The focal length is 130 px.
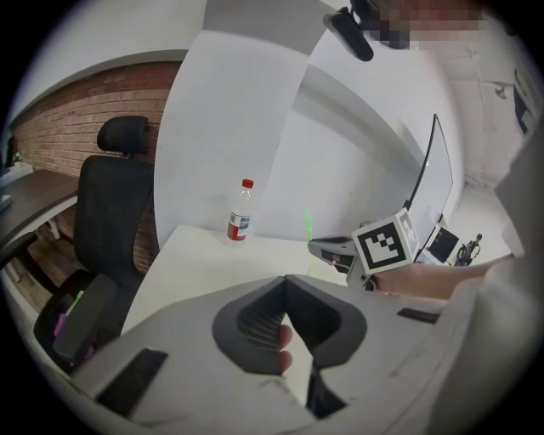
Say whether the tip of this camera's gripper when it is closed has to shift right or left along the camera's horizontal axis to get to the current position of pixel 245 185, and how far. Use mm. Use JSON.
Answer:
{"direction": "left", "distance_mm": 92}

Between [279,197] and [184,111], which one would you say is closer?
[184,111]

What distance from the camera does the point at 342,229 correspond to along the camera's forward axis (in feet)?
2.834

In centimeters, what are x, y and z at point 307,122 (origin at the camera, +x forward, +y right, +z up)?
(51.9, 15.0, 43.9)

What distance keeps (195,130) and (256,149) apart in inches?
7.97

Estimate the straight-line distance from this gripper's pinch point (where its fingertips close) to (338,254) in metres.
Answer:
0.137

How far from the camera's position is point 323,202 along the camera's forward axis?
72.8 cm

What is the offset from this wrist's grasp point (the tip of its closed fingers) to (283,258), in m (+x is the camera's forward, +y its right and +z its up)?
(0.339, 0.021, -0.103)

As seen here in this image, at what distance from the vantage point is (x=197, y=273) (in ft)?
0.915

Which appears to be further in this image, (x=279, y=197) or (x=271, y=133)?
(x=279, y=197)

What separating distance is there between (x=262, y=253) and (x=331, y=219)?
552 millimetres

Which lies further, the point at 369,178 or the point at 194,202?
the point at 369,178

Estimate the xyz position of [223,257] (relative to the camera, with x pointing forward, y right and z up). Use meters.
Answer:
(0.360, -0.154, -0.127)

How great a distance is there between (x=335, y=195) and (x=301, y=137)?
0.390 m

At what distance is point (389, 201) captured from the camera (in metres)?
0.865

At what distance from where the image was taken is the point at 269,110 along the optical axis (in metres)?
0.330

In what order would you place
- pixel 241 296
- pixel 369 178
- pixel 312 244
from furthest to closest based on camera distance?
pixel 369 178 > pixel 312 244 > pixel 241 296

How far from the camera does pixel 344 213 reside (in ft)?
2.630

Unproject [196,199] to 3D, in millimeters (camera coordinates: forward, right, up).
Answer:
(404, -273, 57)

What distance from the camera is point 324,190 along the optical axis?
2.280 feet

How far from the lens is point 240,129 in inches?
13.39

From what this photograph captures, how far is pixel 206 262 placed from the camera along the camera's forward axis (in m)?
0.320

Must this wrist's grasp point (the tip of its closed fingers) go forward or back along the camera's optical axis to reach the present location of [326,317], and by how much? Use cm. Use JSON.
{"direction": "back", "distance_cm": 5.0}

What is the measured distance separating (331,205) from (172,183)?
2.611 ft

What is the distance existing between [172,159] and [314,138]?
23.92 inches

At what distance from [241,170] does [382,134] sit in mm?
840

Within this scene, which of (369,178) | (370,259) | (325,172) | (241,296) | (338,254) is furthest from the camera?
(369,178)
